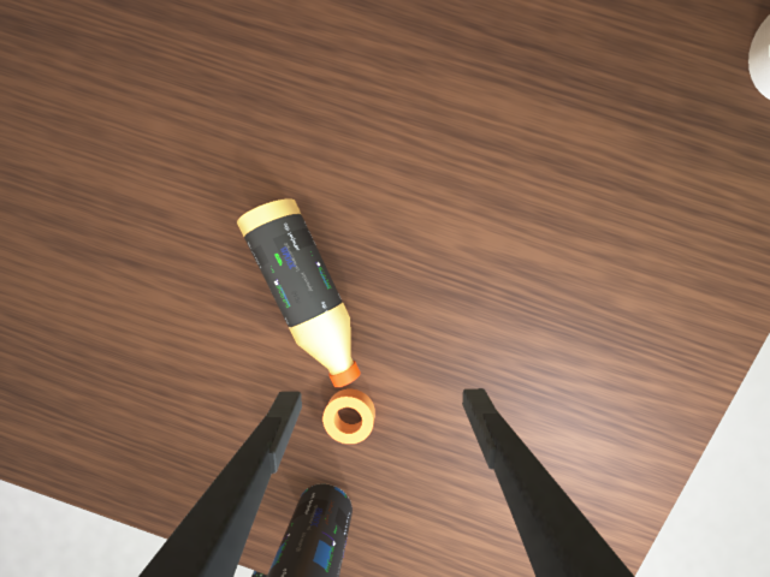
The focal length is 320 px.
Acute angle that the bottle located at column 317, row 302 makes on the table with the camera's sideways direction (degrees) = 66°
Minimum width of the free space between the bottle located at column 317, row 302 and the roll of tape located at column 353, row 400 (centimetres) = 2.1 centimetres
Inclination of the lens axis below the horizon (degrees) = 80°
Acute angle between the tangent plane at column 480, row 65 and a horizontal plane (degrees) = 0°
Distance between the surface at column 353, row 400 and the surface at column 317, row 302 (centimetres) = 12.3 centimetres
